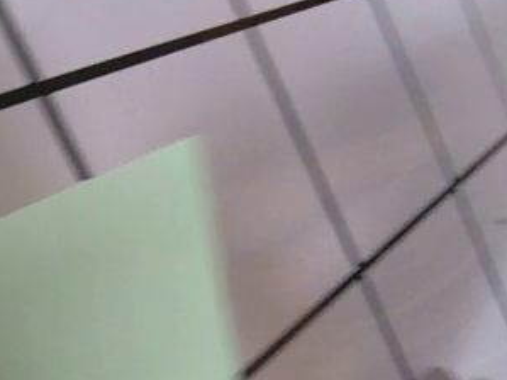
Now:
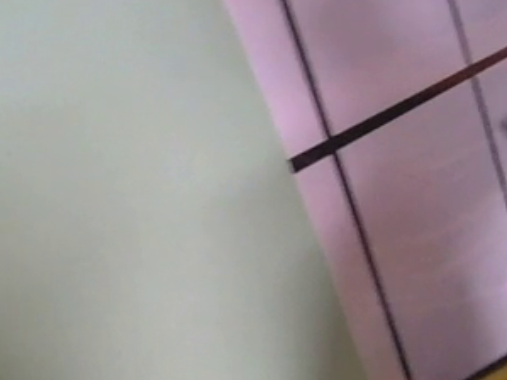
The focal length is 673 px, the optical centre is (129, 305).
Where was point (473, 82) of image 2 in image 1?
[363, 282]
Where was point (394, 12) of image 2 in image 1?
[267, 251]
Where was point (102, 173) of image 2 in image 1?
out of view
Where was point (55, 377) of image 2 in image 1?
out of view
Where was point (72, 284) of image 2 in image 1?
out of view
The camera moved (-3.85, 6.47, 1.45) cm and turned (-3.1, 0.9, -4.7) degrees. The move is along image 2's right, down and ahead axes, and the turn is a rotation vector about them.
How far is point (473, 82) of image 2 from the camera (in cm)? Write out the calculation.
In image 1: (363, 282)
Lens distortion: small
Corrected for the turn = (363, 282) rotated by (3.1, -0.9, 4.7) degrees = (354, 265)
Parallax in y = 265 - 82 = 183 px
Pixels from centre = 265 - 305 = -40 px
Depth = (focal length * move down - pixels from centre * move ahead) / parallax = (673 * 6.47 - (-40) * 1.45) / 183 = (4354.31 - (-58)) / 183 = 4412.31 / 183 = 24.1 cm
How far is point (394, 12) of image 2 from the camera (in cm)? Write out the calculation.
In image 1: (267, 251)
Lens distortion: small
Corrected for the turn = (267, 251) rotated by (3.1, -0.9, 4.7) degrees = (262, 226)
Parallax in y = 226 - 12 = 214 px
Pixels from centre = 226 - 305 = -79 px
Depth = (focal length * move down - pixels from centre * move ahead) / parallax = (673 * 6.47 - (-79) * 1.45) / 214 = (4354.31 - (-114.55)) / 214 = 4468.86 / 214 = 20.9 cm
